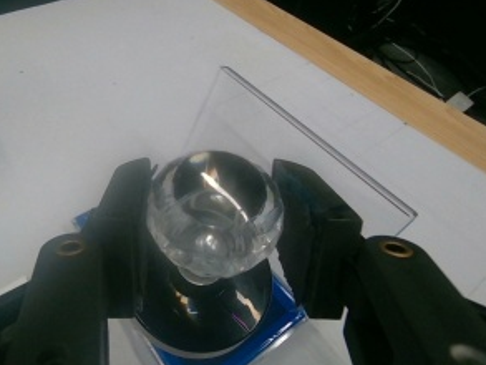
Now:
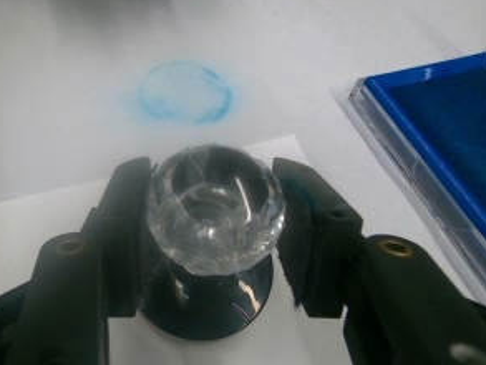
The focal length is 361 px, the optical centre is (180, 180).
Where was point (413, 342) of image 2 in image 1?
on the gripper
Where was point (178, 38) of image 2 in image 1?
out of view
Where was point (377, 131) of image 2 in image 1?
hidden
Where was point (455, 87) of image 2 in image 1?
hidden
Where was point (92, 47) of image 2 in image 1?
out of view
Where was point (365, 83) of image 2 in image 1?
[77, 222]
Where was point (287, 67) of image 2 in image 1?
[30, 213]
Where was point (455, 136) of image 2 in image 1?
hidden
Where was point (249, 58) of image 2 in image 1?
out of view
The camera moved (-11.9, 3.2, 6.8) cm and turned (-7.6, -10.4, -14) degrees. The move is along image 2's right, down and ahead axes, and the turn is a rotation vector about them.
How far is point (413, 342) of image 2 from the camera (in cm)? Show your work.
In image 1: it moves with the camera, so can't triangulate
Estimated depth ≈ 5.1 cm
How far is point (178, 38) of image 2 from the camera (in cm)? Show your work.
In image 1: out of view, so can't triangulate
Estimated depth ≈ 21.4 cm
